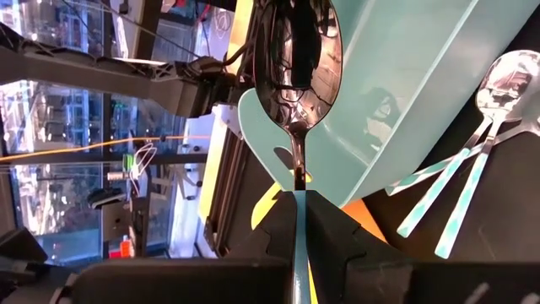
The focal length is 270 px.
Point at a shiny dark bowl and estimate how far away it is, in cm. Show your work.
Location: (295, 51)
Edges: (254, 67), (342, 67)
Span in the image = 342 − 254 = 88 px
Actual span ≈ 3.4 cm
Distance = focal length × actual span ÷ span in the image = 270 × 3.4 ÷ 88 = 10.4 cm
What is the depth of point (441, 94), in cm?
18.0
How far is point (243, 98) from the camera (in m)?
0.313
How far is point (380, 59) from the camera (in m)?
0.292
